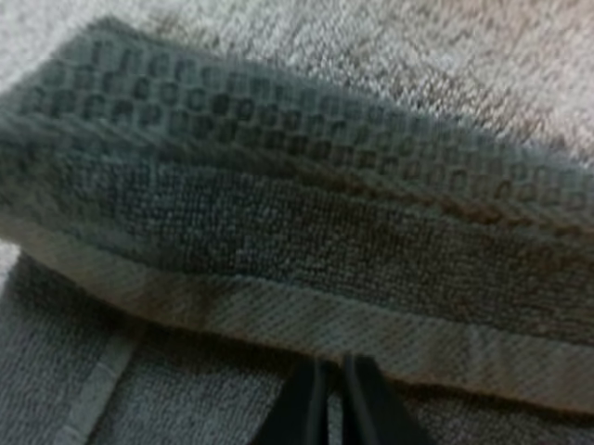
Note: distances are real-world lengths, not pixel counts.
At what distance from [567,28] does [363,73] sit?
0.197 ft

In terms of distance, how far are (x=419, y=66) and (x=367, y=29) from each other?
0.064ft

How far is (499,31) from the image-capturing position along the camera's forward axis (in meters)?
0.17

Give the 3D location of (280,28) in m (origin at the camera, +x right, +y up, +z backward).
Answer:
(-0.007, 0.063, -0.176)

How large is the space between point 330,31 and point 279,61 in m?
0.02

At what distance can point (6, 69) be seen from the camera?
0.19m

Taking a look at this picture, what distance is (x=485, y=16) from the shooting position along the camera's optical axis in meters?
0.17

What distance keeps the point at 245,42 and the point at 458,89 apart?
0.220ft

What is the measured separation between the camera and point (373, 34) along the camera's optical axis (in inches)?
6.78

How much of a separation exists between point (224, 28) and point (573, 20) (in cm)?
10.4

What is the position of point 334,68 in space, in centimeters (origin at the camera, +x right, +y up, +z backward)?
(0.9, 5.0, -17.4)

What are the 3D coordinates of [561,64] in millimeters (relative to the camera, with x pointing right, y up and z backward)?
(75, 49, -167)

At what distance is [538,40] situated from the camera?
0.17 m

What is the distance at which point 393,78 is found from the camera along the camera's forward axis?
172 mm

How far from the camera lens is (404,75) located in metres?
0.17

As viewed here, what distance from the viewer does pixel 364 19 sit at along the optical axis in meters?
0.17

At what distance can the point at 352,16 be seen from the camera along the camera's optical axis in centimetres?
17.3
